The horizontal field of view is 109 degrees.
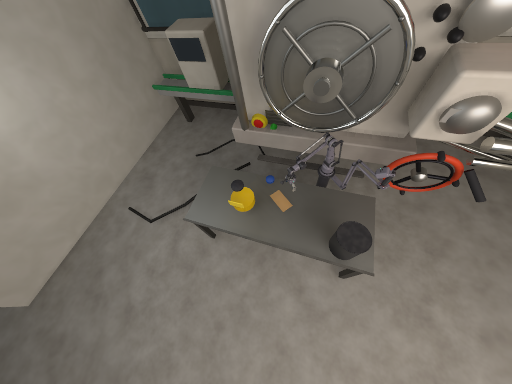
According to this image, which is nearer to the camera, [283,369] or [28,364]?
[283,369]

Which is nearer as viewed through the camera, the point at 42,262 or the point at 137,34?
the point at 42,262

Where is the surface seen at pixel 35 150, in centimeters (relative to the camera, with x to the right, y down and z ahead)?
(-264.9, -49.9, 220.7)

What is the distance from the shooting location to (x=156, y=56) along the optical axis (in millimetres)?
3438

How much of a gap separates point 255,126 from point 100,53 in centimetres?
256.7

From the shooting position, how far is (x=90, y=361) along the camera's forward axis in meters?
2.061

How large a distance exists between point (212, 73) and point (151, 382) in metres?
3.821

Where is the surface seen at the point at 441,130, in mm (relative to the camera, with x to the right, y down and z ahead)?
(1321, -438, 1309)

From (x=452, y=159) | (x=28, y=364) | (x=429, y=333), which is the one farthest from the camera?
(x=28, y=364)

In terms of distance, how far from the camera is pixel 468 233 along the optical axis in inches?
86.97

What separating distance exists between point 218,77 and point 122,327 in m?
3.533

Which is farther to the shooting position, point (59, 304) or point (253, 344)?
point (59, 304)

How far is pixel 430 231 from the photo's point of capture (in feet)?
7.456

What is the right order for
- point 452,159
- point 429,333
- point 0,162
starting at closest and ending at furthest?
1. point 452,159
2. point 429,333
3. point 0,162

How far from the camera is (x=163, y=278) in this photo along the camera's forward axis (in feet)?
7.880

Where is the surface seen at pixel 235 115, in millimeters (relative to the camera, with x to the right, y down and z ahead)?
(-427, -1593, 3827)

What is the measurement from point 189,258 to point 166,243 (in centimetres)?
44.1

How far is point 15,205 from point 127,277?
150.4 centimetres

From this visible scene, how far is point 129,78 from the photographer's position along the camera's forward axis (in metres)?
3.061

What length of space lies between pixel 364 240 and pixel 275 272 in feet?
4.161

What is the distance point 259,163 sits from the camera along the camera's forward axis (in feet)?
10.268

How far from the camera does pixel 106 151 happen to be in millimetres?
2962

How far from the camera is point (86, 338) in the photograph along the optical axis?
85.70 inches
